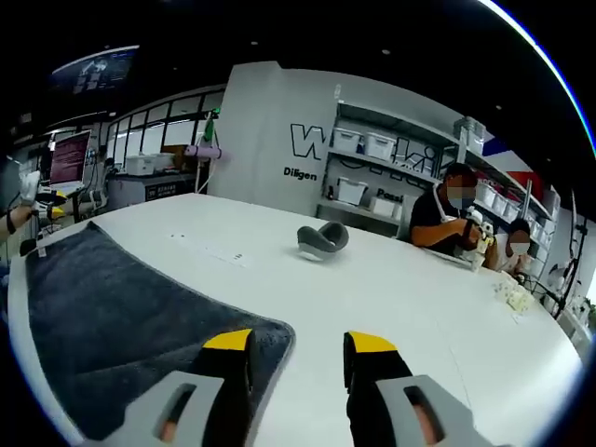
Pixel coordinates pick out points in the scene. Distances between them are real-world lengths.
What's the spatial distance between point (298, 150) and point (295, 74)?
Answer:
1.20 m
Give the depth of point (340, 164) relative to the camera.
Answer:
2.38 m
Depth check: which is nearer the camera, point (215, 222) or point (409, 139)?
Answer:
point (215, 222)
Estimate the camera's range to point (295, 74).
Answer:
2.05 m
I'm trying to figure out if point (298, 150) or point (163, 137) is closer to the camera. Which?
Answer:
point (298, 150)
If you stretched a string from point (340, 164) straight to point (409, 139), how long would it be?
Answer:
1.04 m
